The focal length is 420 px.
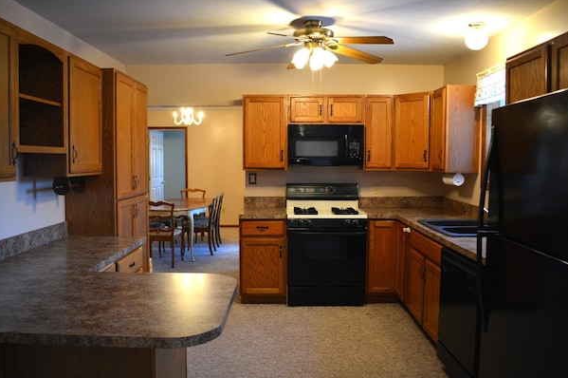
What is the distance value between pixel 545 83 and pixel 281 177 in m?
2.79

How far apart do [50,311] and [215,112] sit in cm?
692

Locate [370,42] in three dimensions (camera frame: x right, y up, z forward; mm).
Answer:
(580, 985, 2870)

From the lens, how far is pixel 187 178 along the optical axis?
27.3 ft

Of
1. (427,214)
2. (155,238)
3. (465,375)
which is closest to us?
(465,375)

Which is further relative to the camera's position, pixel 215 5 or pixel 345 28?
pixel 345 28

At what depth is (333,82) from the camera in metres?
4.47

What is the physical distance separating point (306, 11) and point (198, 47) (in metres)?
1.29

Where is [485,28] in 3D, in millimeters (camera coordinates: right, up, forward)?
(1542, 1219, 3271)

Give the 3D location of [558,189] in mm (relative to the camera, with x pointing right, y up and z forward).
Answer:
(1018, -2, 1589)

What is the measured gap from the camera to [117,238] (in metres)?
2.97

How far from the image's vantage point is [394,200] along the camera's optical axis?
15.0 ft

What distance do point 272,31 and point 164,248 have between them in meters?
4.10

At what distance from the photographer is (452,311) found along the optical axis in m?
2.61

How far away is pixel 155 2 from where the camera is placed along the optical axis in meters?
2.72

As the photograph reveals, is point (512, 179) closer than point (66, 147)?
Yes

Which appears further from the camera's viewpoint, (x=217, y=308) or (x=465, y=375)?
(x=465, y=375)

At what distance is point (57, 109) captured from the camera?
2.62 m

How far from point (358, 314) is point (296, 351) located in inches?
36.5

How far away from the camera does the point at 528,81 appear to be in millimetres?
2311

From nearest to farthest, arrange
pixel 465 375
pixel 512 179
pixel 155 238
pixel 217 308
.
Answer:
pixel 217 308 < pixel 512 179 < pixel 465 375 < pixel 155 238

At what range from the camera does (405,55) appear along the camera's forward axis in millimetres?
4116

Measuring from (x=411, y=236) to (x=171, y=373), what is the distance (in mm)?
2432
